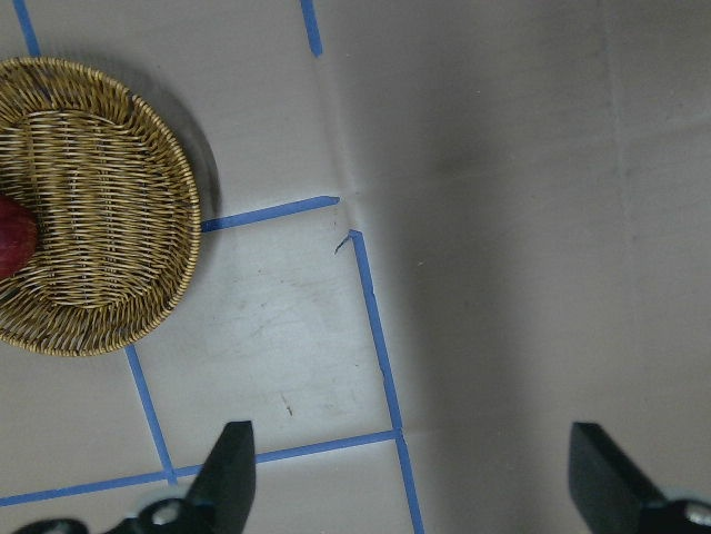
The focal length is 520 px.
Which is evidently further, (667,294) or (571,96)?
(667,294)

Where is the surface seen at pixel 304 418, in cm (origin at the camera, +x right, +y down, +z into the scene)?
(-5.2, 14.5, 50.0)

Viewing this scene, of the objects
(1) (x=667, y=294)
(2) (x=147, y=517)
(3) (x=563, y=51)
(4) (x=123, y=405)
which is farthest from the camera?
(4) (x=123, y=405)

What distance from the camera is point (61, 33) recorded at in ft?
1.420

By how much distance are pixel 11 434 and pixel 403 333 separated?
1.318ft

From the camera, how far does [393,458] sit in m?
0.506

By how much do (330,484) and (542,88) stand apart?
41.8 cm

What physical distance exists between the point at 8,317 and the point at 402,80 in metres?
0.406

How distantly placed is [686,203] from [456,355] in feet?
0.797

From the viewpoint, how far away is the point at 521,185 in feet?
1.481

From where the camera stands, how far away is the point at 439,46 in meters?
0.430

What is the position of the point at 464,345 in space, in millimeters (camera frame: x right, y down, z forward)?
(99, 71, 482)

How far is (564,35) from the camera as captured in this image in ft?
1.399

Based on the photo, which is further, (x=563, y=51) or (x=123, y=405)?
(x=123, y=405)

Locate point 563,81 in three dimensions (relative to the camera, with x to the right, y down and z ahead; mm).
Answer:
(173, -158, 434)

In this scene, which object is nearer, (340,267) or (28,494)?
(340,267)

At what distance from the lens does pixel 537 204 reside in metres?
0.454

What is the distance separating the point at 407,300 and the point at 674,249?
0.798 feet

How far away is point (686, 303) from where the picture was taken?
470mm

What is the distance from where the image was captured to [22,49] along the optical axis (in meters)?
0.436

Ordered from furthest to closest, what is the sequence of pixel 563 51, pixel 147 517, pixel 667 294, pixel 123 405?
pixel 123 405
pixel 667 294
pixel 563 51
pixel 147 517

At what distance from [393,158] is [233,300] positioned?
195mm

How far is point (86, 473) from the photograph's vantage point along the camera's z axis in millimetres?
517
